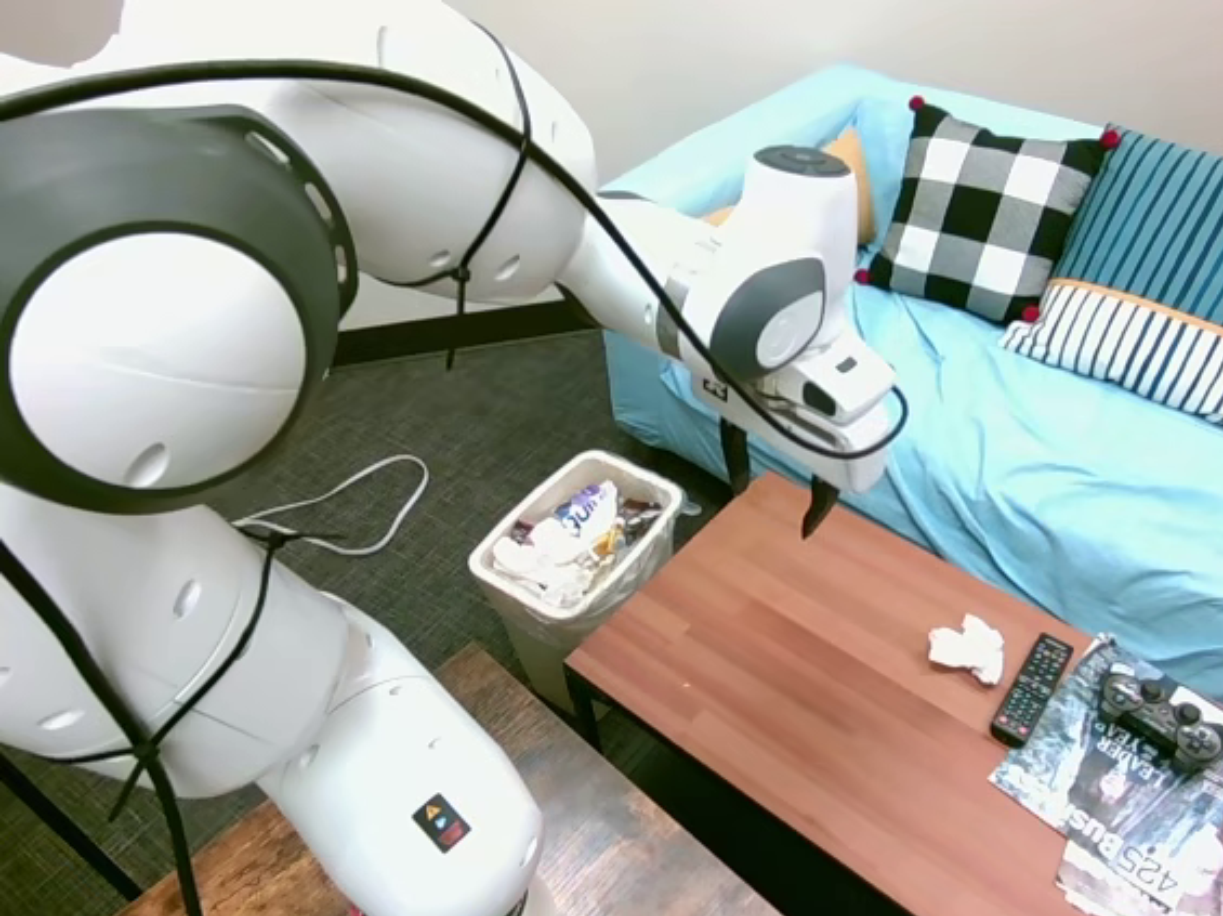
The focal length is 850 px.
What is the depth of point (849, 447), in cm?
68.0
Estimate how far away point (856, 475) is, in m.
0.70
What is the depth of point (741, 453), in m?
0.82
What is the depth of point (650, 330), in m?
0.59
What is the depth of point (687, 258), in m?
0.56
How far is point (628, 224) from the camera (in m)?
0.59
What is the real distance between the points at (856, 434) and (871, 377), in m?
0.04
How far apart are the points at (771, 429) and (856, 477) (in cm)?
9.3
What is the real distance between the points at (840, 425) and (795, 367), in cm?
5.9
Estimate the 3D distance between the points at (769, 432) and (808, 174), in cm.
24.0
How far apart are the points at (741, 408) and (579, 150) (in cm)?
41.6
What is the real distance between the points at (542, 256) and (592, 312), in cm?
25.6
